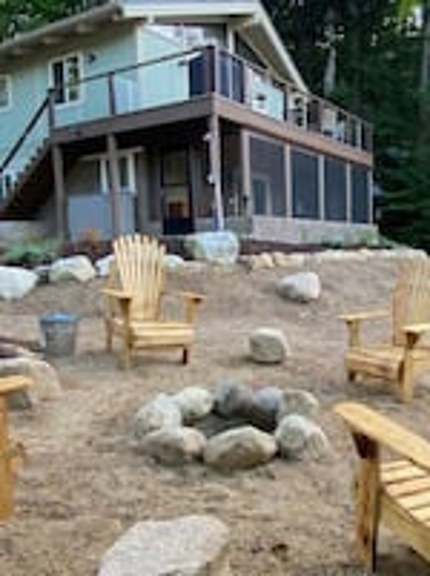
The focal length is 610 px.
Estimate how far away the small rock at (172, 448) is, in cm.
313.4
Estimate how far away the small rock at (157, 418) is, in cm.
347.9
